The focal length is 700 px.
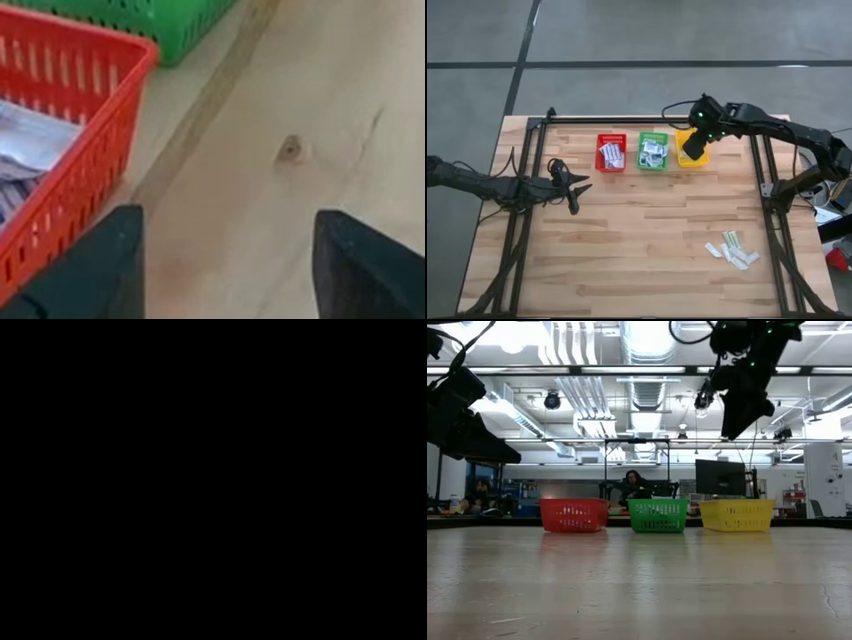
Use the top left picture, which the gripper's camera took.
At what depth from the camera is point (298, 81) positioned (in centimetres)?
32.4

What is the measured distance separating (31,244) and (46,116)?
77 millimetres

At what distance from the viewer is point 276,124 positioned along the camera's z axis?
0.303 meters

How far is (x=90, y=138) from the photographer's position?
8.66 inches

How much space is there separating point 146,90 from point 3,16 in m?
0.080

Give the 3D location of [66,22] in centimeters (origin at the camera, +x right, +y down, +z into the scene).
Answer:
(-5.4, -5.0, 25.4)

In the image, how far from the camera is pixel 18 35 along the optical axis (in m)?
0.264

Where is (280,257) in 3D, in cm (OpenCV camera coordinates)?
(2.3, 3.4, 25.3)

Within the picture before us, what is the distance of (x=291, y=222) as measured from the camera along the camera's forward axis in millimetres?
264

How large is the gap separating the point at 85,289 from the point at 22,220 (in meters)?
0.124

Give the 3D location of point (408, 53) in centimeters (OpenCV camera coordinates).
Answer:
(9.3, -5.1, 33.9)

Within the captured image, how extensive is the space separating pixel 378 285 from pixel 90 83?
0.198 m

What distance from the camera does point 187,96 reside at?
0.317m

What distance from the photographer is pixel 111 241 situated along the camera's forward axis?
0.301 feet

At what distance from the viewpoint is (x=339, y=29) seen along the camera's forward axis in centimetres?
35.3

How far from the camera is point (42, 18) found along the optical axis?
10.06 inches
